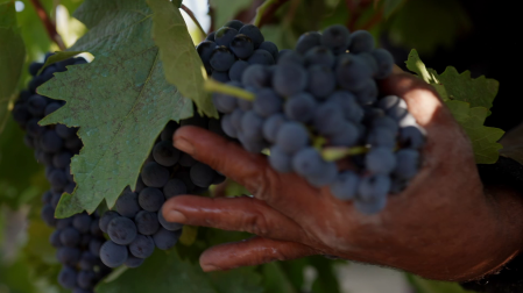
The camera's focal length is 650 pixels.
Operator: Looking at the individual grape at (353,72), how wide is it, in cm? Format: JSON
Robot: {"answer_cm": 1.7}
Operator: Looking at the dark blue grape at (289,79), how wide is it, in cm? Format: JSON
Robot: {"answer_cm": 1.7}
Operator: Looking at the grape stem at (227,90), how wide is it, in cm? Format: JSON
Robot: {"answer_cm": 0.4}
